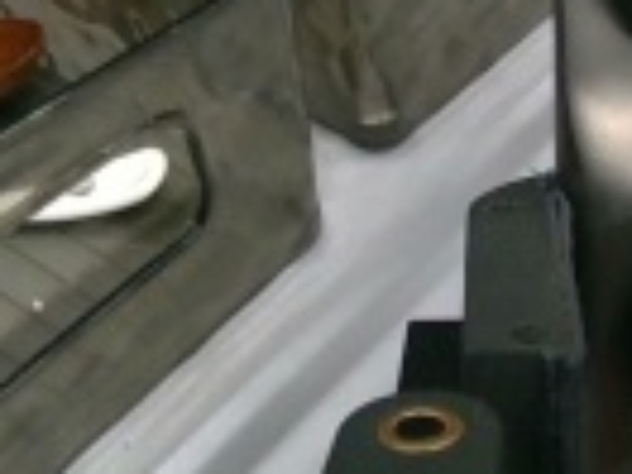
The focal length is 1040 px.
distance from the flat steel knife at x=610, y=79 to pixel x=299, y=462:
137 millimetres
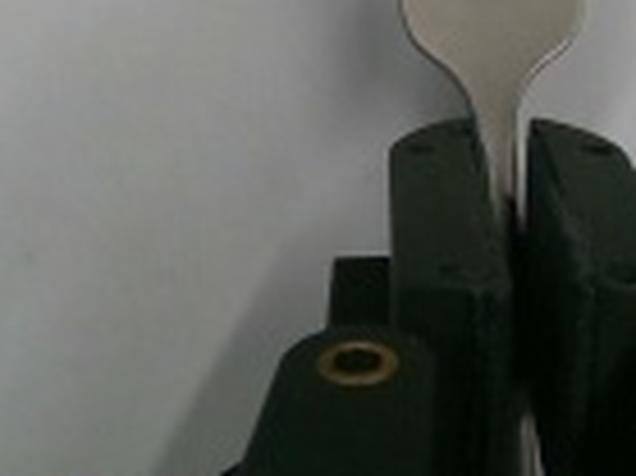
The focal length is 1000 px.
distance from pixel x=491, y=359 to pixel x=139, y=331:
61 millimetres
